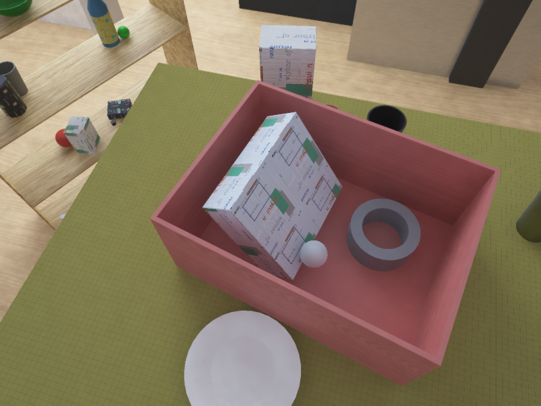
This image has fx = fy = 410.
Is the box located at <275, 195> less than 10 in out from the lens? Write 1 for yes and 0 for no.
0
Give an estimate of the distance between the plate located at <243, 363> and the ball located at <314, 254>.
7.7 in
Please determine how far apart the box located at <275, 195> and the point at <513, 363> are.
17.1 in
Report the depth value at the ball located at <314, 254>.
24.7 in
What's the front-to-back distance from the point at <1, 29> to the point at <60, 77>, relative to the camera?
12.4 in
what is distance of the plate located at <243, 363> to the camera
24.3 in
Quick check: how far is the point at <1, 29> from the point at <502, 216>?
50.0 in
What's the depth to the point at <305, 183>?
26.0 in
